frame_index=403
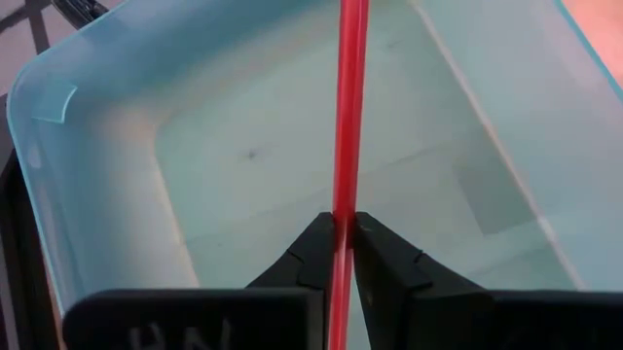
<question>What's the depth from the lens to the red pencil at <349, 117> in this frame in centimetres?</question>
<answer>roughly 9.7 cm</answer>
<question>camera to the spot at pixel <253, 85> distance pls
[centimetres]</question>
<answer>roughly 17.2 cm</answer>
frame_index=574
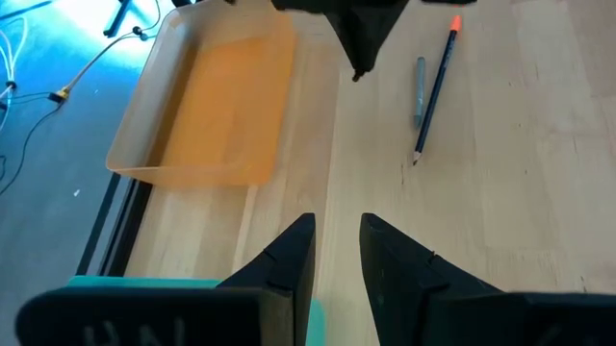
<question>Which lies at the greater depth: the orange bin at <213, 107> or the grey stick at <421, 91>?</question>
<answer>the orange bin</answer>
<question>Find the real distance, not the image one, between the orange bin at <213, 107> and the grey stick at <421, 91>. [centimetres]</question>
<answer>roughly 27.1 cm</answer>
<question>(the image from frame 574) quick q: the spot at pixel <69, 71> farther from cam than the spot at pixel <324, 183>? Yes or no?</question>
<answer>yes</answer>
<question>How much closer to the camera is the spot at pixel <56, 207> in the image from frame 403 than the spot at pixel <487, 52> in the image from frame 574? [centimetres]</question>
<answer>19.7 cm</answer>
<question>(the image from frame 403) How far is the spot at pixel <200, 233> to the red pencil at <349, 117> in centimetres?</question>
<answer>roughly 11.4 cm</answer>
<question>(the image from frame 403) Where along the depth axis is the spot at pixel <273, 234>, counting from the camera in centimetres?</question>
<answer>roughly 16.2 cm</answer>
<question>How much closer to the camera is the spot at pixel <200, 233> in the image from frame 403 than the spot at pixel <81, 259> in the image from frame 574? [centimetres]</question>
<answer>148.3 cm</answer>
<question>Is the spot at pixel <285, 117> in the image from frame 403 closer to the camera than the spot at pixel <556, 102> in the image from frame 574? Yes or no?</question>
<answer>yes</answer>
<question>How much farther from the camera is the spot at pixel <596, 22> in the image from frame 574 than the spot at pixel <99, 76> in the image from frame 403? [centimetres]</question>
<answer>14.9 cm</answer>
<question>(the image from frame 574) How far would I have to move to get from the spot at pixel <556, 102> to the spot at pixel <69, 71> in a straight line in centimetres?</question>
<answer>roughly 321.4 cm</answer>
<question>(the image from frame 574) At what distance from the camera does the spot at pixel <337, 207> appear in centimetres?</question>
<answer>roughly 31.2 cm</answer>
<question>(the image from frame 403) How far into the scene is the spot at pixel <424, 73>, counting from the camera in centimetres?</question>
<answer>roughly 15.4 cm</answer>
